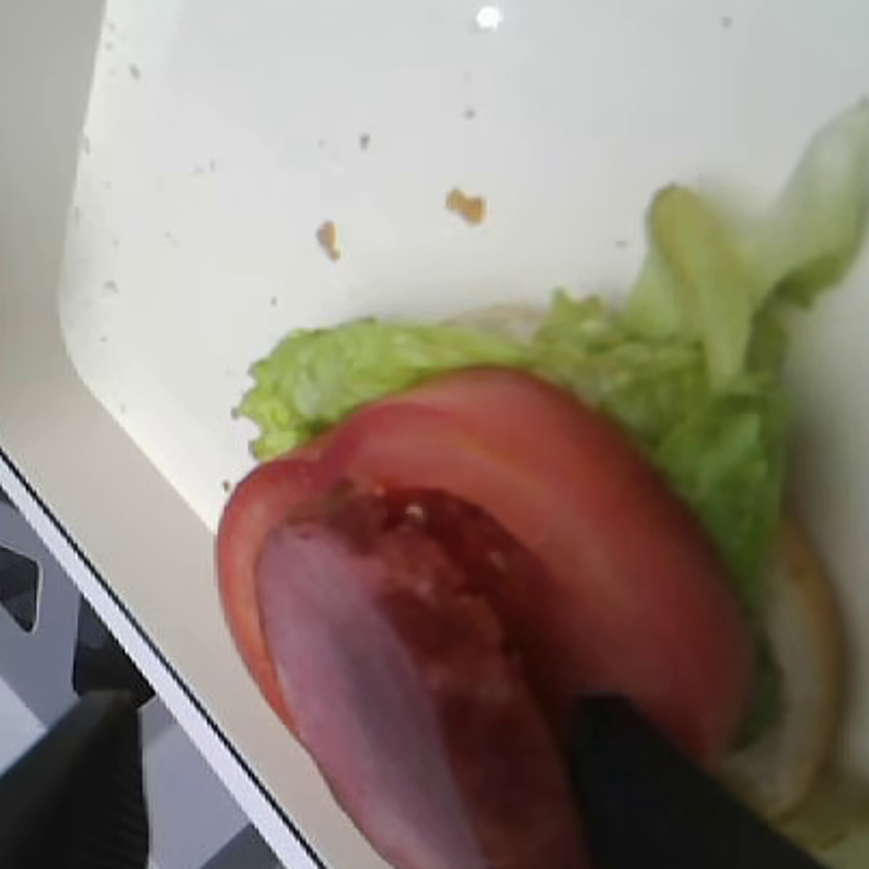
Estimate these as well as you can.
Along the gripper's forward direction, how far do the fingertips have left to the tomato slice located at [613, 540]?
0.6 cm
In this picture, how far from the camera is the pinkish meat patty located at [421, 691]?
1. 22.7 cm
2. 96.7 cm
3. 46.9 cm
4. 11.0 cm
4
Looking through the gripper camera, what's the vertical distance between the gripper's aim line and the tomato slice located at [613, 540]?
1. up: 2.7 cm
2. down: 2.7 cm
1
Before grasping the pinkish meat patty located at [421, 691], what lateral and vertical alignment move is needed?
Right: 0.7 cm / up: 1.4 cm
Give the horizontal offset in the image from the fingertips to the tomato slice located at [613, 540].
1. right: 2.8 cm
2. left: 2.8 cm
1
